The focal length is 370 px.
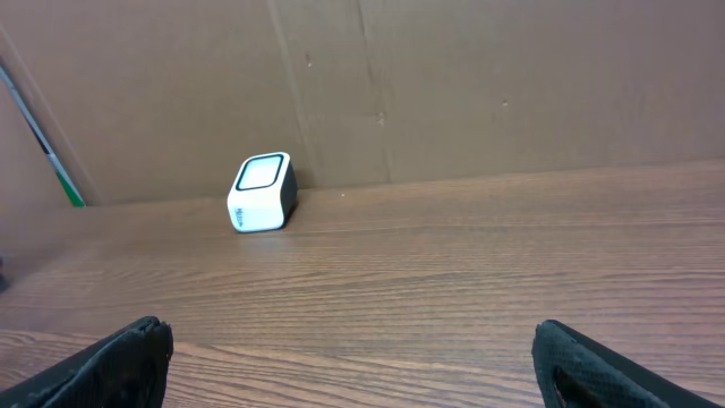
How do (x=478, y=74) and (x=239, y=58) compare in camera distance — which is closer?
(x=478, y=74)

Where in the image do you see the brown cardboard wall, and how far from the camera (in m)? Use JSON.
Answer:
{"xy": [453, 79], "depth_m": 0.549}

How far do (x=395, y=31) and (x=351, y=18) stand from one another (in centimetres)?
7.0

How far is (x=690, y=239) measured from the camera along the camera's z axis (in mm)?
370

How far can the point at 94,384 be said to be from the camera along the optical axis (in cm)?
6.8

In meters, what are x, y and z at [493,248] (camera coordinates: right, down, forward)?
(0.154, 0.053, 0.421)

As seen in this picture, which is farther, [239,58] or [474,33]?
[239,58]

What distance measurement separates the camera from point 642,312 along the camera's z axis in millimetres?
303

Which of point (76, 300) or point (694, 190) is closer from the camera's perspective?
point (694, 190)

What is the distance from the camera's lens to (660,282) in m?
0.328

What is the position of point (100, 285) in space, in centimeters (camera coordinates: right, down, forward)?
(-37.7, 12.0, 52.9)

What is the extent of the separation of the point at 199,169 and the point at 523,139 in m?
0.630

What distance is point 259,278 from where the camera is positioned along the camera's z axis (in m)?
0.464

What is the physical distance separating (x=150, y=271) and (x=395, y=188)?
15.80 inches

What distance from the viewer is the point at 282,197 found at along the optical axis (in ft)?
1.871

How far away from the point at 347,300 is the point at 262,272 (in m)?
0.139

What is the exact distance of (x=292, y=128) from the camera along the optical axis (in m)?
0.665

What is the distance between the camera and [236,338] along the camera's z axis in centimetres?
37.3
